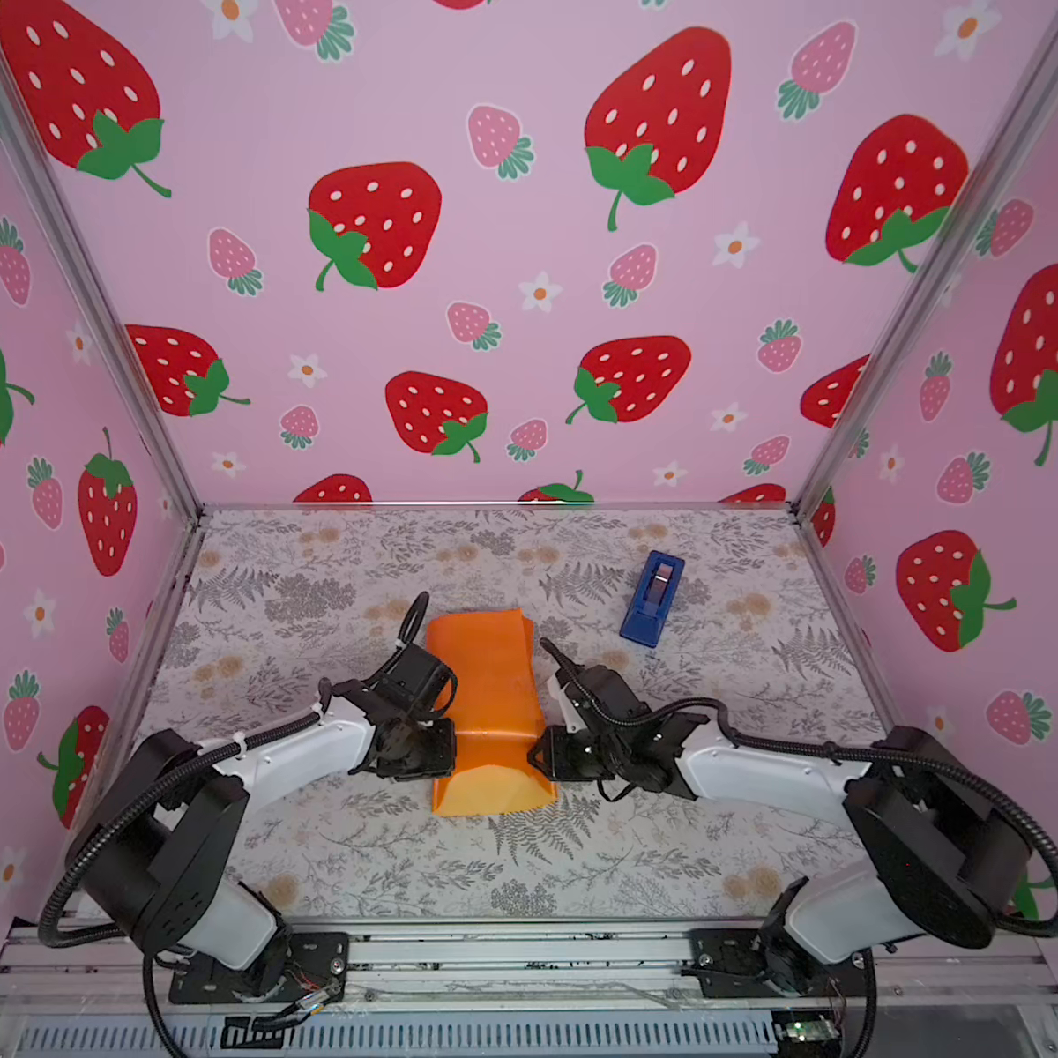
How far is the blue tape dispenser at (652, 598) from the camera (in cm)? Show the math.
Opposite edges: (636, 643), (669, 554)
Physical span ≈ 15.9 cm
Span in pixels = sqrt((669 - 636)^2 + (643 - 554)^2) = 95 px
Focal length ≈ 640 px
Distance = focal length * physical span / span in pixels = 640 * 15.9 / 95 = 107.1 cm
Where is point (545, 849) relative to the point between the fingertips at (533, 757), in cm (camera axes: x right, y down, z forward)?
1.0, 10.7, -4.5
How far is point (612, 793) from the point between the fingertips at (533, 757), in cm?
11.8
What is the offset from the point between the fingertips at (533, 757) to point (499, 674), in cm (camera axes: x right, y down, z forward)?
-4.6, -11.0, 2.8
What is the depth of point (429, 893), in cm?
81.0
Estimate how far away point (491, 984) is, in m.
0.745
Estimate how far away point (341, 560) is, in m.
1.160
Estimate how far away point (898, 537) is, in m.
0.952
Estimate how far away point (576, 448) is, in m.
1.182
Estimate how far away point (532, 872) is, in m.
0.830
